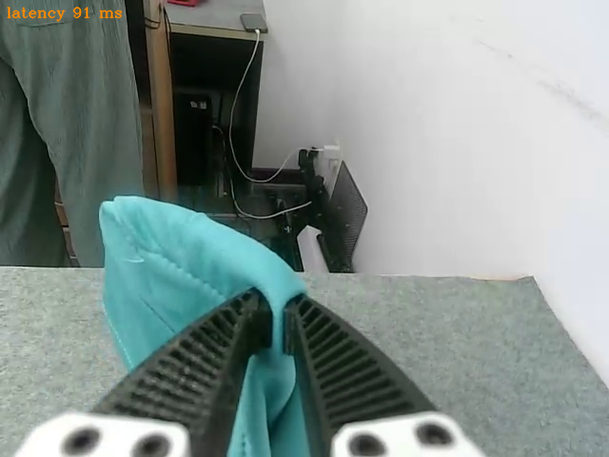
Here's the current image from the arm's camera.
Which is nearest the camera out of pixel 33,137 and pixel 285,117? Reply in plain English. The nearer one is pixel 33,137.
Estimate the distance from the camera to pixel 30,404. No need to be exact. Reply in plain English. About 402 mm.
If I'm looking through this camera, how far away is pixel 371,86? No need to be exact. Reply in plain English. Roughly 1184 mm from the viewpoint.
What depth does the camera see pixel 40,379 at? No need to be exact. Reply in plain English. Roughly 420 mm.
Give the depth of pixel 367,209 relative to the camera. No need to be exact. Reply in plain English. Estimated at 1241 mm.
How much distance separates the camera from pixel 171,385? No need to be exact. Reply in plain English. 89 mm.
